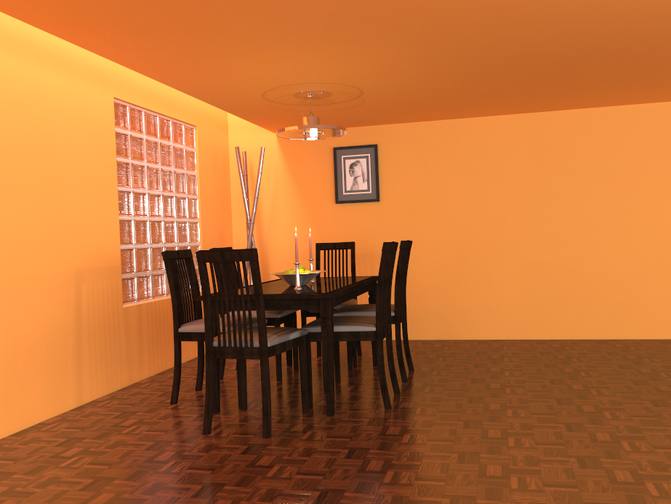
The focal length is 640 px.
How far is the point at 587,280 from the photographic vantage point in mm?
4773

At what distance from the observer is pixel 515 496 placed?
6.62ft

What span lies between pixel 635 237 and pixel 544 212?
66 cm

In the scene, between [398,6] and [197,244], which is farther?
[197,244]

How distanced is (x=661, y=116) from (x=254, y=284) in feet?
11.4

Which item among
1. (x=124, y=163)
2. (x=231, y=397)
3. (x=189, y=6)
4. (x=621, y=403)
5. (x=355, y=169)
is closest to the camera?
(x=189, y=6)

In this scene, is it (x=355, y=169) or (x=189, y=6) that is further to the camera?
(x=355, y=169)

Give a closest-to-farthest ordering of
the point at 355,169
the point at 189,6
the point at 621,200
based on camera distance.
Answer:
the point at 189,6, the point at 621,200, the point at 355,169

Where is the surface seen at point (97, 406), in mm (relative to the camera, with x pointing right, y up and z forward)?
(-1241, -808, 3390)

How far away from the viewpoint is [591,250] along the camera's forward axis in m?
4.76

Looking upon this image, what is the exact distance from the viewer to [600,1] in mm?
2509

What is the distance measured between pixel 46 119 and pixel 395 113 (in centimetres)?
237

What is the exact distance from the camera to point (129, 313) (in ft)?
12.8

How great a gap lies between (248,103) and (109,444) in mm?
2279

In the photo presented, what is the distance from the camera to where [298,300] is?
3.04 metres

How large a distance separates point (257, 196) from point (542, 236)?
221 centimetres

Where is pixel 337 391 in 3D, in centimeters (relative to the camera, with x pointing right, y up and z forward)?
(1, -75, 349)

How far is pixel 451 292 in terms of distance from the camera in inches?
198

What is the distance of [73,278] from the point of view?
11.2 ft

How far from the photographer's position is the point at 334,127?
12.4 feet

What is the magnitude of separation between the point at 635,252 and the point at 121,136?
12.0 feet

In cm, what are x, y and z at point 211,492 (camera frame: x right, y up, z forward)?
(-41, -80, 216)
